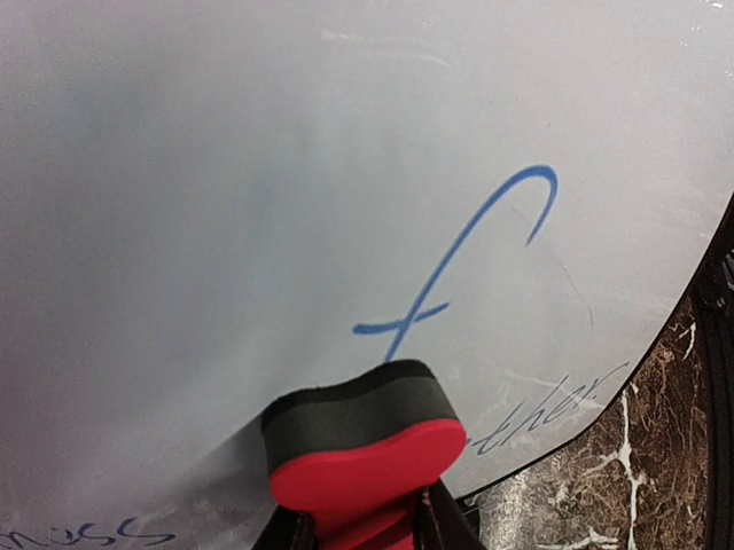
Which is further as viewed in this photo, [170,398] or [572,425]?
[572,425]

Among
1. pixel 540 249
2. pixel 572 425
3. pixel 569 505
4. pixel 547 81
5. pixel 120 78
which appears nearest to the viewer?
pixel 120 78

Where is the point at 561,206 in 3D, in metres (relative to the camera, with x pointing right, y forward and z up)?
(0.043, 0.075, 0.015)

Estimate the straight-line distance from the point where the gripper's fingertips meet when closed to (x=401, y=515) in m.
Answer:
0.013

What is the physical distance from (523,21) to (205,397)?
86 mm

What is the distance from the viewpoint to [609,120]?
6.6cm

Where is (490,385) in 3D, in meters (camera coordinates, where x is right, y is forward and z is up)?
(0.039, 0.108, -0.032)

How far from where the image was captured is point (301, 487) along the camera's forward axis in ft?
0.221

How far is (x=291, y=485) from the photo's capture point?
0.067m

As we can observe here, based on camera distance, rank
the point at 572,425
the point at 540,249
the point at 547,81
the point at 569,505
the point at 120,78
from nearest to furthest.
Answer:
the point at 120,78, the point at 547,81, the point at 540,249, the point at 572,425, the point at 569,505

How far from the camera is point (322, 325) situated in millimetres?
70

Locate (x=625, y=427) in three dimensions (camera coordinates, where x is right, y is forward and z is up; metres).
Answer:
(0.206, 0.237, -0.116)

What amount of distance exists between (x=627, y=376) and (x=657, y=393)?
0.141m

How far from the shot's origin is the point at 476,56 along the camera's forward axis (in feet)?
0.165

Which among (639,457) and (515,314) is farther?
(639,457)

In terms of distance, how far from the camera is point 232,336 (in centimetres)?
6.3

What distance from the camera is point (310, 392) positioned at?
7.7 cm

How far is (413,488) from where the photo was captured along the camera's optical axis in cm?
7.7

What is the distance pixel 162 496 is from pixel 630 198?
145 mm

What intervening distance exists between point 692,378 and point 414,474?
0.361m

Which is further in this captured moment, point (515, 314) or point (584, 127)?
point (515, 314)

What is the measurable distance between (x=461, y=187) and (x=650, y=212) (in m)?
0.073

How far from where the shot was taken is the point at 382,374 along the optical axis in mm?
80

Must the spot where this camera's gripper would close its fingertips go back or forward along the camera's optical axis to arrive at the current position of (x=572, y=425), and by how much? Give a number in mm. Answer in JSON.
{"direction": "forward", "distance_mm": 89}

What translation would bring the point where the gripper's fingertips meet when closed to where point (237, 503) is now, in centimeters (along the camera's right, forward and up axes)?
(-3.6, 0.3, -1.1)

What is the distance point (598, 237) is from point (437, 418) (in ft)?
0.202

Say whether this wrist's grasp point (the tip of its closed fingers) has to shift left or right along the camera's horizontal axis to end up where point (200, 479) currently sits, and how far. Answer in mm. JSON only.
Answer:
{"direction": "left", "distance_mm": 41}
